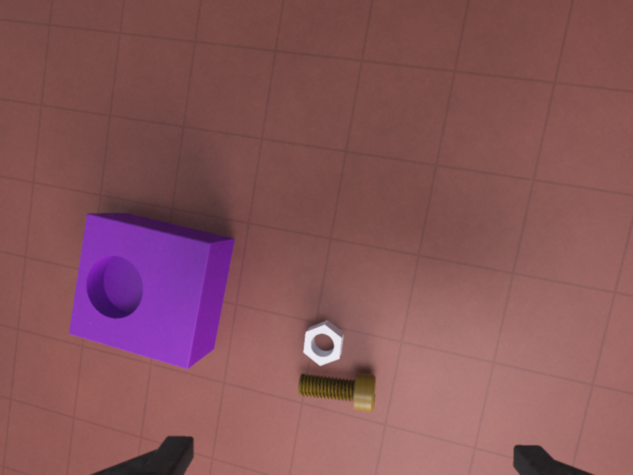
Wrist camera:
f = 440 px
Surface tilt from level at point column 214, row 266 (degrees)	90 degrees
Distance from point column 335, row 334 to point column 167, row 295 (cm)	8.9 cm
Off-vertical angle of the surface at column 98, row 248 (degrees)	90 degrees
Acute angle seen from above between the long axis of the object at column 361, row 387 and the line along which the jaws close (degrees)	1 degree
